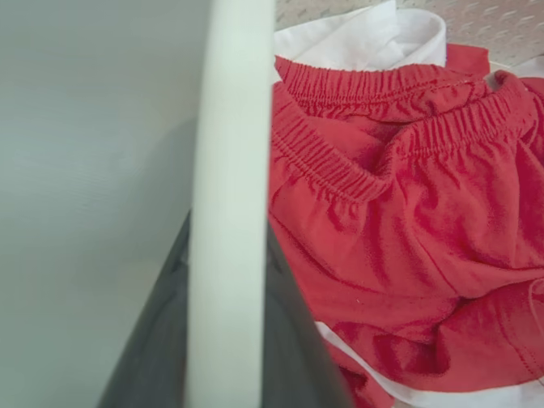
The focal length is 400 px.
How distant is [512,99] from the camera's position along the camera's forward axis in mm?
194

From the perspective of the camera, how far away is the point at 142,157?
0.683ft

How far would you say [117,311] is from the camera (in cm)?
20.6

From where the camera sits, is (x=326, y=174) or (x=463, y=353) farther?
(x=463, y=353)

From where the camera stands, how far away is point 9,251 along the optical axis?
0.19m

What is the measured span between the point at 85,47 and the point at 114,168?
6.7cm

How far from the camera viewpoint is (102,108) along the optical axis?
201 mm

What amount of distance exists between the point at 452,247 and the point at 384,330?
0.186 ft

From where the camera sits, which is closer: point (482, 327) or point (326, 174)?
point (326, 174)

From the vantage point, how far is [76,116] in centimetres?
19.7

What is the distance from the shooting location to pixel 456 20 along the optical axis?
214mm

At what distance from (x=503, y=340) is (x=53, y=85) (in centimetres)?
26.8

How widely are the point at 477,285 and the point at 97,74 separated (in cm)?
22.0

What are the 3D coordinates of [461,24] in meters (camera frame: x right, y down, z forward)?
(0.100, -0.095, 0.217)

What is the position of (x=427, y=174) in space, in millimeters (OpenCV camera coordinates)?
(72, -14, 191)

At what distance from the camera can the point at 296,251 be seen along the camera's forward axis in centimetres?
18.8

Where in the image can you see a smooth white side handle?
(230, 95)
